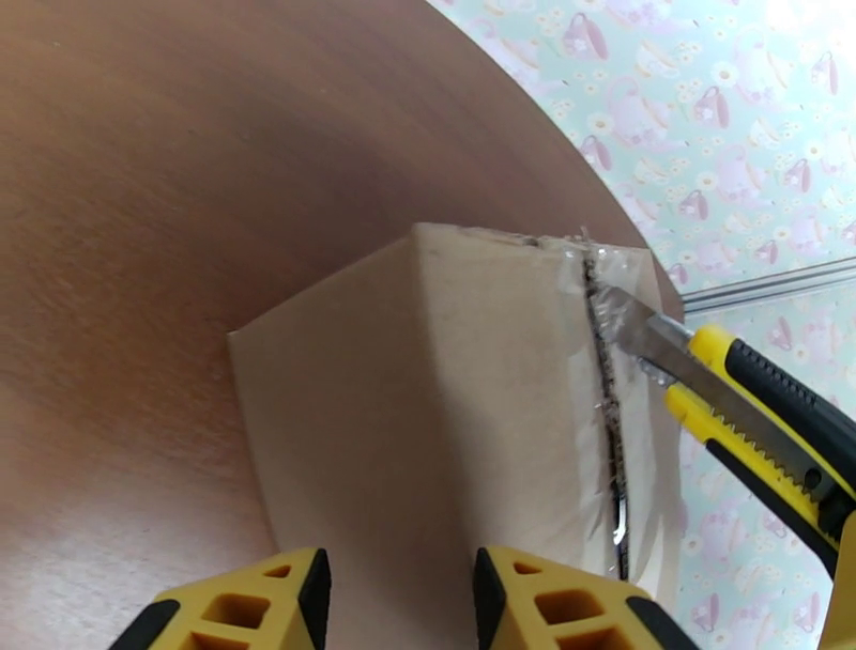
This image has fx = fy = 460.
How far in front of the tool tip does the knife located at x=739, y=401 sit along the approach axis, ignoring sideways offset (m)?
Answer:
Something like 0.013 meters.
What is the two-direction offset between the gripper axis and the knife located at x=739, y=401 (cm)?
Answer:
The gripper should go 8.2 centimeters right and 2.9 centimeters up.
